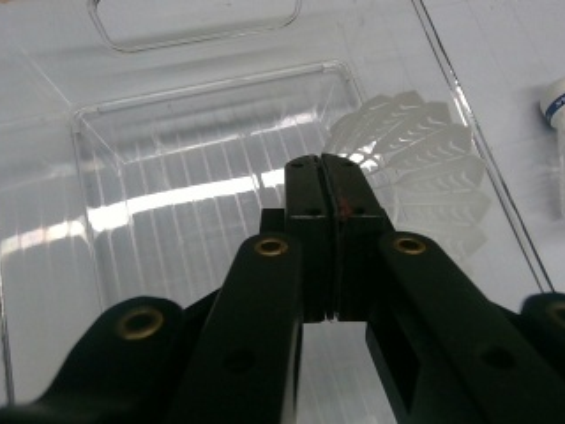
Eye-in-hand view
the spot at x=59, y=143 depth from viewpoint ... 19.2cm
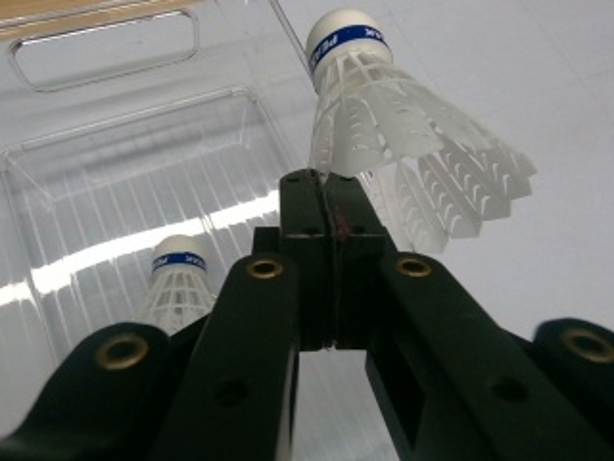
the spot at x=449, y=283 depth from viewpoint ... 7.6cm
